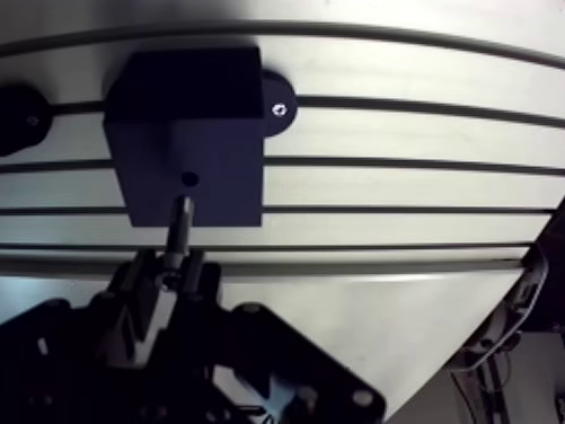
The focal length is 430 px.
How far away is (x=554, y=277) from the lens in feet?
7.79

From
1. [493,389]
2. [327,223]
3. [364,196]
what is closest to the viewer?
[364,196]

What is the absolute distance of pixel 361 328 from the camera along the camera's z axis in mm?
475

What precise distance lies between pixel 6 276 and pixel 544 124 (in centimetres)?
50.3

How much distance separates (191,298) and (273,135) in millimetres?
156

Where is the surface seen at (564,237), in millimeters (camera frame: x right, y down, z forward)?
(1600, 130, 2063)

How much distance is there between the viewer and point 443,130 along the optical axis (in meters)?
0.28

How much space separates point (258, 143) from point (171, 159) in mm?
42

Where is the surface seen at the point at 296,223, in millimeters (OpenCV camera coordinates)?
(11, 10, 351)

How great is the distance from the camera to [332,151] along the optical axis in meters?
0.30

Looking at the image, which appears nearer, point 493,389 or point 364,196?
point 364,196

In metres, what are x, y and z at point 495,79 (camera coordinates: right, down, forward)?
(0.142, -0.087, 0.252)

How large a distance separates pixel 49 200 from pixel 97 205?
0.04m

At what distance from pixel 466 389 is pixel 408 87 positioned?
8.528 feet

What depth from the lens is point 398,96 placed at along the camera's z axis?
0.26m

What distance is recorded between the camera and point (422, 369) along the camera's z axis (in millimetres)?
588

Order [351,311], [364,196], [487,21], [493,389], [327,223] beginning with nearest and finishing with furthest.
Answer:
[487,21], [364,196], [327,223], [351,311], [493,389]

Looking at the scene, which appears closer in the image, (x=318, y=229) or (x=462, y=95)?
(x=462, y=95)

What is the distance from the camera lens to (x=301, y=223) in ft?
1.15

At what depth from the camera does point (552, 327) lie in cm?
294.0

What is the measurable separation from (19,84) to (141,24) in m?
0.10

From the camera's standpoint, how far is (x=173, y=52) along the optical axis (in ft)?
0.75
